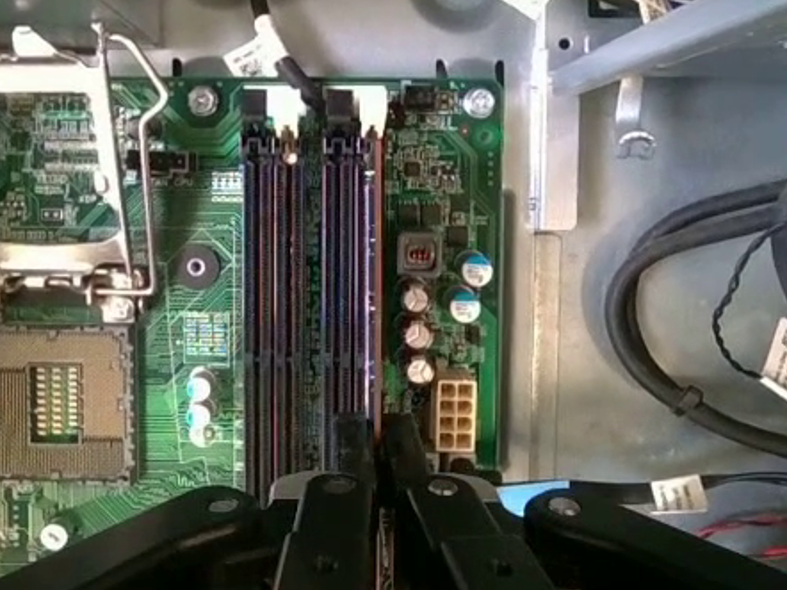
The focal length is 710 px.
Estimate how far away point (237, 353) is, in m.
0.188
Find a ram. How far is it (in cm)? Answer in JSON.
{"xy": [374, 284], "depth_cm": 17.1}
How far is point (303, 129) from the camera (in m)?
0.177
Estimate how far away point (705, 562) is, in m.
0.086
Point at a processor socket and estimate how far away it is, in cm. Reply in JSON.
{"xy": [61, 398], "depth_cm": 18.7}
